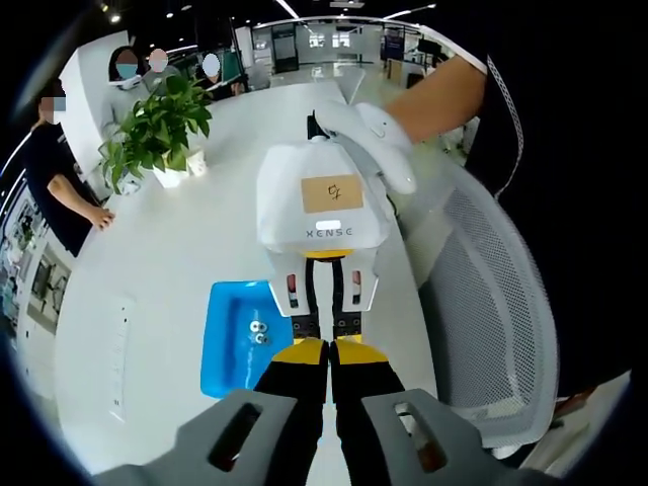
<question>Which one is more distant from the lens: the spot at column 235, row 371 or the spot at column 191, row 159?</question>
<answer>the spot at column 191, row 159</answer>
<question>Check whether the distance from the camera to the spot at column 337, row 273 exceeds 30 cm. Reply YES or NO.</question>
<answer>NO</answer>
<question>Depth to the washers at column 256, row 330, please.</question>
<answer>28.7 cm</answer>
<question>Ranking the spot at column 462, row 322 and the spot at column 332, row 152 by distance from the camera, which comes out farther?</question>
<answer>the spot at column 462, row 322</answer>
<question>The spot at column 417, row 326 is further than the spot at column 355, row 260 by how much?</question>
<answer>12.7 cm</answer>
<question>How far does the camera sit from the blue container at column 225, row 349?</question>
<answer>26.7 cm</answer>
